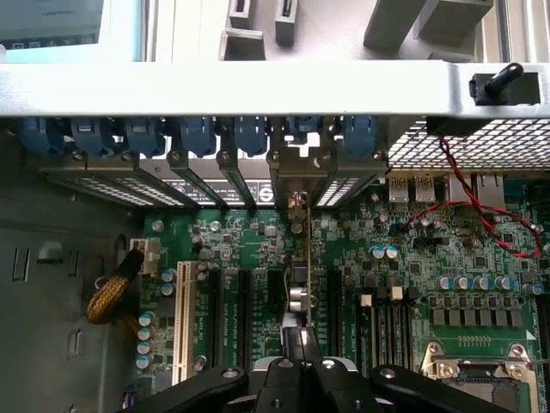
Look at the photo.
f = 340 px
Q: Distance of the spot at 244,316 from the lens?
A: 9.2 inches
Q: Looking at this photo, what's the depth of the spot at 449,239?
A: 9.4 inches
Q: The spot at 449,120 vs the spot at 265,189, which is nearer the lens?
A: The spot at 449,120
